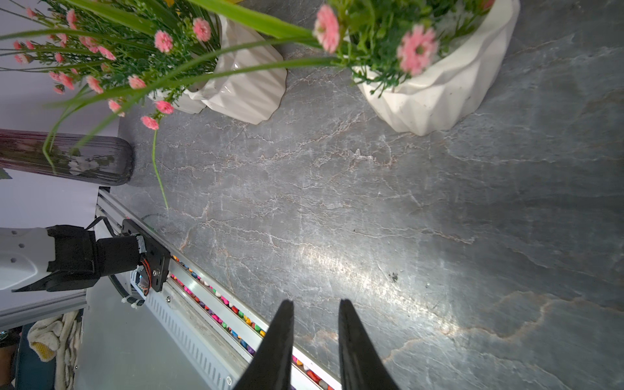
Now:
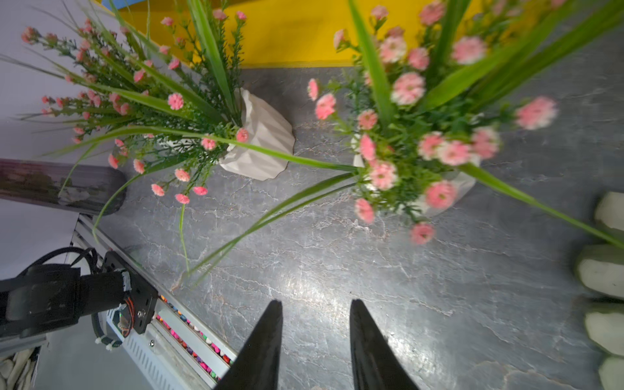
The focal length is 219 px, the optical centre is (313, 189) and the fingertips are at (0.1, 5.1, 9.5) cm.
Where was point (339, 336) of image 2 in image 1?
[344, 278]
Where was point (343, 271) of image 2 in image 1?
[345, 208]
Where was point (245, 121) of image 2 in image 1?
[222, 40]
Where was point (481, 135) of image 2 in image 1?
out of view
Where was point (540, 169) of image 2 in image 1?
[602, 40]
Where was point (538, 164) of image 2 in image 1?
[599, 34]
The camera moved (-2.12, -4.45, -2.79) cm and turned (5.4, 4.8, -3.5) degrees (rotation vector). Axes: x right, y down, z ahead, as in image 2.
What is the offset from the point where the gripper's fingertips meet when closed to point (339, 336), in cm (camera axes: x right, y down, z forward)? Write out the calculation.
Match in image 1: (344, 278)
Lens distortion: small, but non-square pixels can throw off triangulation
Estimated depth ≈ 23.0 cm
Right of the camera ≈ 2.8 cm
Down from the camera ≈ 14.4 cm
From the fingertips = (right, down, depth) - fingertips = (2.8, 14.4, 23.0) - (0.1, 5.1, 9.5) = (2.7, 9.3, 13.5) cm
If I closed now, would that point be between the fingertips? no
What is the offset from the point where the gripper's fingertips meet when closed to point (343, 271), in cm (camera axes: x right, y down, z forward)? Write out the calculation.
Match in image 1: (345, 208)
Lens distortion: small, but non-square pixels can throw off triangulation
Estimated depth ≈ 24.0 cm
Right of the camera ≈ 3.2 cm
Down from the camera ≈ 8.3 cm
From the fingertips = (right, down, depth) - fingertips = (3.2, 8.3, 24.0) - (0.1, 5.1, 9.5) = (3.1, 3.2, 14.5) cm
If I closed now, would that point be between the fingertips? no
